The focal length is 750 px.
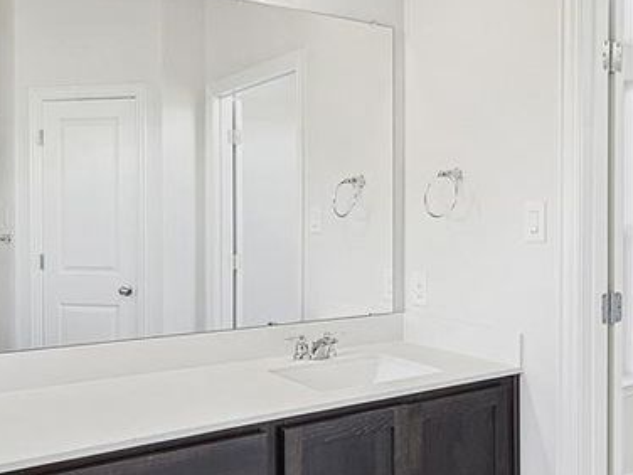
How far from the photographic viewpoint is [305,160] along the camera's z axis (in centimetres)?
263

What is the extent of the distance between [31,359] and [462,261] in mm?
1390

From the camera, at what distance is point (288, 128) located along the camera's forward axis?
2580 millimetres

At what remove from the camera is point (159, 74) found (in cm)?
229

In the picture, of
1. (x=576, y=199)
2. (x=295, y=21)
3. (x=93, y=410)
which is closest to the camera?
(x=93, y=410)

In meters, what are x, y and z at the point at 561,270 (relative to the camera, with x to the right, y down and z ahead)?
(0.72, 0.09, 2.20)

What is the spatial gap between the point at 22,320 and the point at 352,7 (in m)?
1.53

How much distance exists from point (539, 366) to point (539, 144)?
0.68 metres

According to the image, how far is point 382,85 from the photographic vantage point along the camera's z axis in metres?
2.74

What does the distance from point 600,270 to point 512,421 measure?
0.54 meters

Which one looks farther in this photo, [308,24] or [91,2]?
[308,24]

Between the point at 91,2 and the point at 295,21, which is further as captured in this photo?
the point at 295,21

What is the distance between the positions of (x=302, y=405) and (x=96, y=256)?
753 mm

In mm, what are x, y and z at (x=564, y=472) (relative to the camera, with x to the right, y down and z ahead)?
(733, 692, 2228)

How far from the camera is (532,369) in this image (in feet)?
7.59

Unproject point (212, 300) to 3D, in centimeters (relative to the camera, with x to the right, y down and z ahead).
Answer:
(-33, 20, 239)

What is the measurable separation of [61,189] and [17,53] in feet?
1.29

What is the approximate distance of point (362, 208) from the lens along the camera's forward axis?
272cm

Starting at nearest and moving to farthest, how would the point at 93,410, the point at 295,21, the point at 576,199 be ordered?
1. the point at 93,410
2. the point at 576,199
3. the point at 295,21

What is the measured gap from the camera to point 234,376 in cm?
223

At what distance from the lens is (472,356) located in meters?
2.49

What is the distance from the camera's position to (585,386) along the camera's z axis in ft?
7.17

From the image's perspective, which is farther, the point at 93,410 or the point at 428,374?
the point at 428,374
